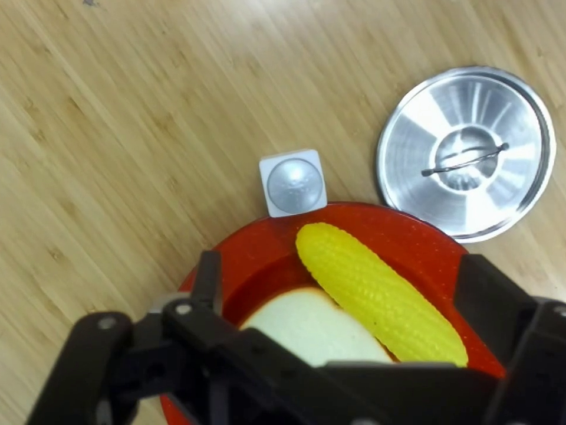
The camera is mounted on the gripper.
(1) Quick one: depth of the spot at [156, 402] (m)?
Solution: 0.341 metres.
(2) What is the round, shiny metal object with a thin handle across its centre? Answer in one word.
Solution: Lid
(3) Need depth of the spot located at [294, 184] from the camera. In m, please.
Solution: 0.243 metres.
(4) Please tell me the depth of the spot at [232, 100] as seen from the camera. In m, please.
Solution: 0.293 metres.
(5) What distance separates the spot at [295, 255] from the camera (m)?
Solution: 0.308 metres.
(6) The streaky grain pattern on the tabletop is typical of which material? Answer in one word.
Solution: Wood
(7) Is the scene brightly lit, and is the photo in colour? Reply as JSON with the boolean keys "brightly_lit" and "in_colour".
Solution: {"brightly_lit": true, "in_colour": true}
